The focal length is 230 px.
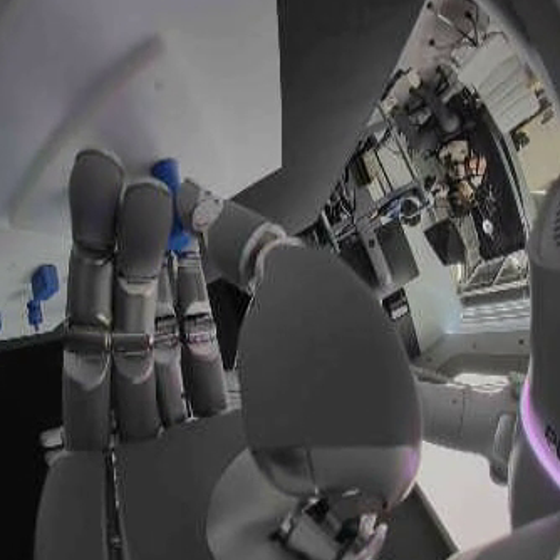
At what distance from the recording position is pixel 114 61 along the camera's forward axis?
5.3cm

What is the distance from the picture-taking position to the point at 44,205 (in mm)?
74

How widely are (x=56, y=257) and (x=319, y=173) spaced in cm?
31.3

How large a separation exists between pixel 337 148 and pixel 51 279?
12.26 inches

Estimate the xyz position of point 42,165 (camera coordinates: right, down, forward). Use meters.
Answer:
(-0.105, -0.044, 0.059)

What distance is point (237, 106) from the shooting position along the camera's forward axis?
0.118 m

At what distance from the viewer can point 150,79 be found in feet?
0.230

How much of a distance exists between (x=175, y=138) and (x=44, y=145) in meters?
0.071

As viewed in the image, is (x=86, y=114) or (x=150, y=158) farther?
(x=150, y=158)

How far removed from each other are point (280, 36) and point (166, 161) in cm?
8.6

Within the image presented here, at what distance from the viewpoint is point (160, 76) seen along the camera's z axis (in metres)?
0.072

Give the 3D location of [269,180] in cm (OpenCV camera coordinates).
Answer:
(-1.0, -8.9, 24.4)

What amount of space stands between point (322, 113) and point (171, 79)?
5.45 inches

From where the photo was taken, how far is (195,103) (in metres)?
0.097

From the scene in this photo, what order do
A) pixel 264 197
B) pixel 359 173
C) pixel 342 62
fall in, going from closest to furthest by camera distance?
1. pixel 342 62
2. pixel 264 197
3. pixel 359 173

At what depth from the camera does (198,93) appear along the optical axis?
3.68 inches

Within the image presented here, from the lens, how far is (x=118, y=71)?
0.057 meters

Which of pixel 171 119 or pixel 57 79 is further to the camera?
pixel 171 119

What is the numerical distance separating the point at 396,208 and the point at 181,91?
1.522 metres

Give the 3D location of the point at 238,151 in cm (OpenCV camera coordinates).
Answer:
(-2.9, -7.9, 16.1)

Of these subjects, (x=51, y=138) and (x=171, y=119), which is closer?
(x=51, y=138)

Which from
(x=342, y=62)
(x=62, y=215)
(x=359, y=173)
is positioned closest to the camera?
(x=62, y=215)

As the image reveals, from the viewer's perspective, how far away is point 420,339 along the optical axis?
10.771 ft
